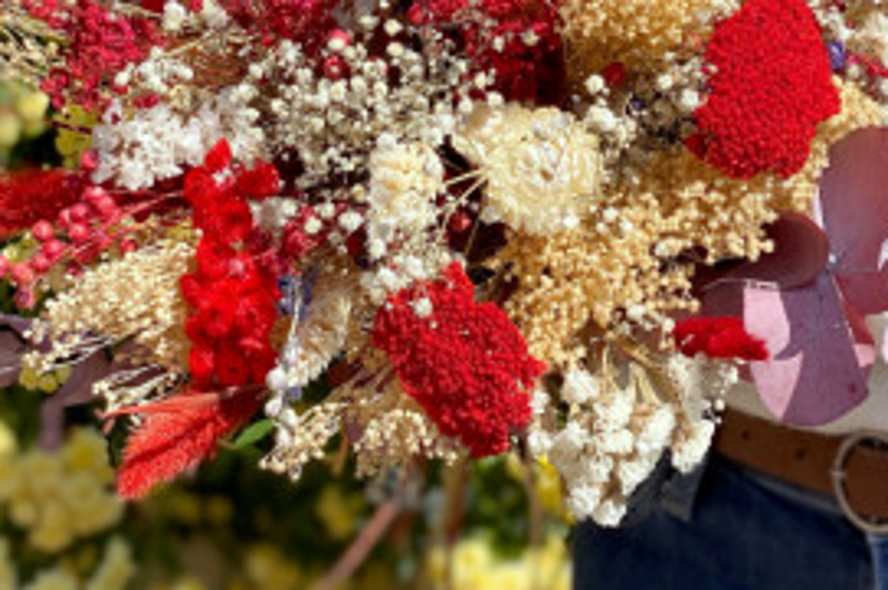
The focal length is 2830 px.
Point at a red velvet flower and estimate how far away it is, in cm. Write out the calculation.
Location: (231, 273)
Edges: (224, 142), (231, 385)
Size in pixels = √((231 − 224)² + (385 − 142)²) = 243 px
Physical size ≈ 8.7 cm
Depth = focal length × physical size / size in pixels = 2830 × 8.7 / 243 = 101.3 cm
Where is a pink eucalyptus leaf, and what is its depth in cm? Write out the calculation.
Location: (863, 211)
Edges: (860, 309), (869, 126)
Size in pixels = √((869 − 860)² + (309 − 126)²) = 183 px
Physical size ≈ 6.9 cm
Depth = focal length × physical size / size in pixels = 2830 × 6.9 / 183 = 106.7 cm
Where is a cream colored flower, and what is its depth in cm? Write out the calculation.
Location: (532, 165)
Edges: (466, 116), (591, 208)
Size in pixels = √((591 − 466)² + (208 − 116)²) = 155 px
Physical size ≈ 5.5 cm
Depth = focal length × physical size / size in pixels = 2830 × 5.5 / 155 = 100.4 cm
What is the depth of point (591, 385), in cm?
103.4
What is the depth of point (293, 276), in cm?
103.7
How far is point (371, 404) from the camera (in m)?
1.06
